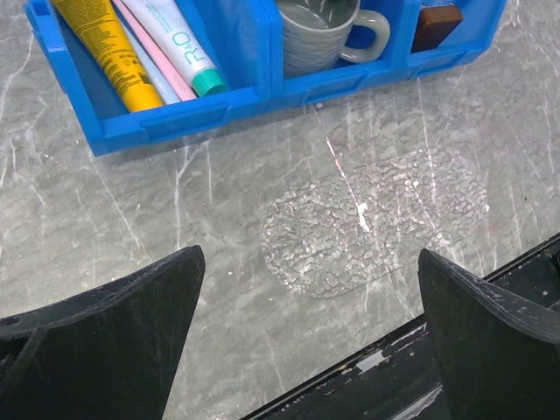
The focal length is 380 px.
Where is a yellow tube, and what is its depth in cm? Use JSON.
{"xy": [97, 25], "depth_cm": 33.3}
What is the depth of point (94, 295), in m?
0.093
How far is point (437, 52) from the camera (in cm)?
43.7
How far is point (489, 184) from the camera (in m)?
0.489
